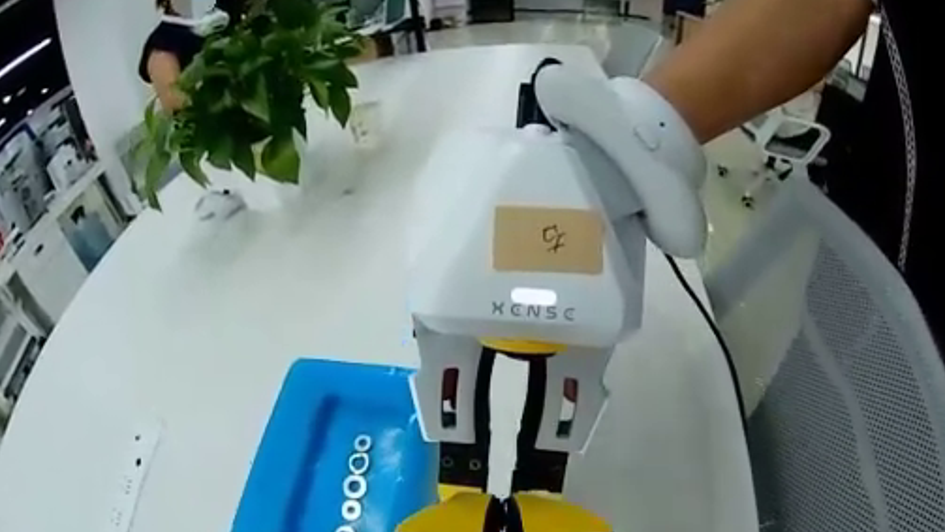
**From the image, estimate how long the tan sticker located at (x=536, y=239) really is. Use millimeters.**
25 mm.

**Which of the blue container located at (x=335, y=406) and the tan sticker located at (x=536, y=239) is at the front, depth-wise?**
Pretty sure it's the tan sticker.

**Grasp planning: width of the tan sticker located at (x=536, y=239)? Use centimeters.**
Around 1.5 cm across.

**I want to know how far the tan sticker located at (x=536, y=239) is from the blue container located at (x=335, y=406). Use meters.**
0.290 m or so.

